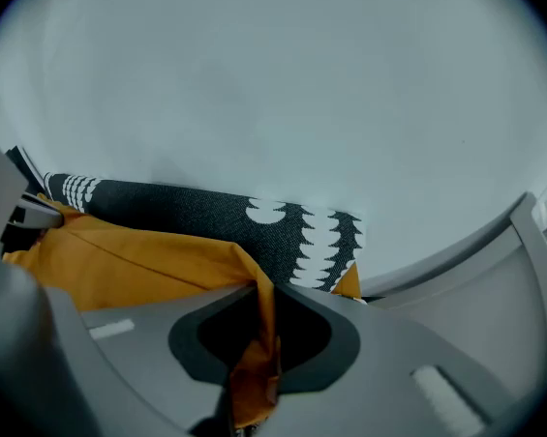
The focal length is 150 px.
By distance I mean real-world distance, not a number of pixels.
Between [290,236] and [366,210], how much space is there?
0.110 metres

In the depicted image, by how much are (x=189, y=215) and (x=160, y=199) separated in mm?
56

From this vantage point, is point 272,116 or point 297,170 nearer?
point 272,116

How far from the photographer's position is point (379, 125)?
0.098 metres

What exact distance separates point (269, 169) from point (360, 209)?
0.421 feet

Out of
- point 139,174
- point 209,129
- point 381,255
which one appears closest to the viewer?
point 209,129

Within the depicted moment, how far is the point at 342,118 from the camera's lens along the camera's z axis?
103mm

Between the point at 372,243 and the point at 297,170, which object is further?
the point at 372,243

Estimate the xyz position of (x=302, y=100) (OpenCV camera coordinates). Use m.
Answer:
(0.024, -0.096, 0.098)

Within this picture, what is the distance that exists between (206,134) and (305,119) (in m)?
0.100

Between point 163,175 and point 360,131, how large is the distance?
256mm

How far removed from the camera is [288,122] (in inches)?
4.49

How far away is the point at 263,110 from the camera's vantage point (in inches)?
4.28

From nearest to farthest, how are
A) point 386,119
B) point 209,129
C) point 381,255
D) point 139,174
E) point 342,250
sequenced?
point 386,119, point 209,129, point 342,250, point 139,174, point 381,255

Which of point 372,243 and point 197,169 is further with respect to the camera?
point 372,243

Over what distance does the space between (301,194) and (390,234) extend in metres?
0.171

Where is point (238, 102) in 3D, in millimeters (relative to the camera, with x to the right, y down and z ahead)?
(-30, -101, 105)

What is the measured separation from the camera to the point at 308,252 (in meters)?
0.161

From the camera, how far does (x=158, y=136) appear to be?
0.135 meters

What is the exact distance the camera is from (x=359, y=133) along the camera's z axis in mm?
109

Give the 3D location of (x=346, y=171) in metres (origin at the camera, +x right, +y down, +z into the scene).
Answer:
(0.077, -0.049, 0.142)

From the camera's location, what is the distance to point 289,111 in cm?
10.7

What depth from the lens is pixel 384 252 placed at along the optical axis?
0.798 ft
